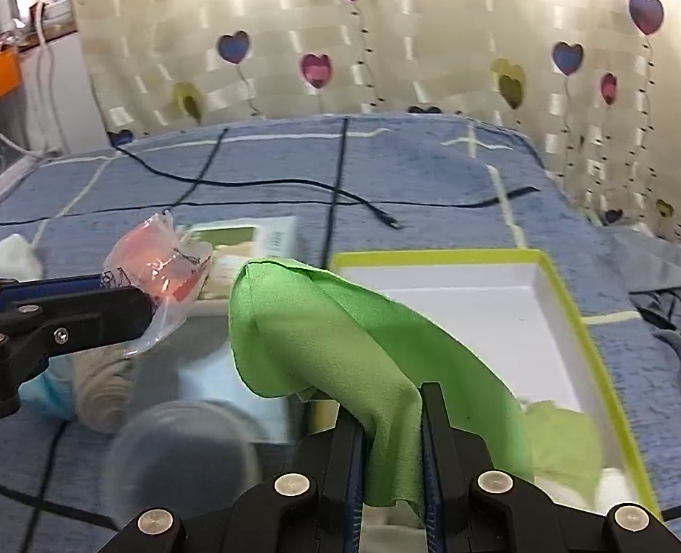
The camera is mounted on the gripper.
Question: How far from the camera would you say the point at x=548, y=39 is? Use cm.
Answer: ~46.8cm

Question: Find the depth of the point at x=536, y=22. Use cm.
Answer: ~46.5cm

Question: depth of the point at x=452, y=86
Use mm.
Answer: ~558mm

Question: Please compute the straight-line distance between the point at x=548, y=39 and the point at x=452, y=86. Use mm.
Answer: ~149mm

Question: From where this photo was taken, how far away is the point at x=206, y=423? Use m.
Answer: ~0.177m

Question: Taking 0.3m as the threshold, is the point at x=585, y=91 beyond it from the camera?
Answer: yes

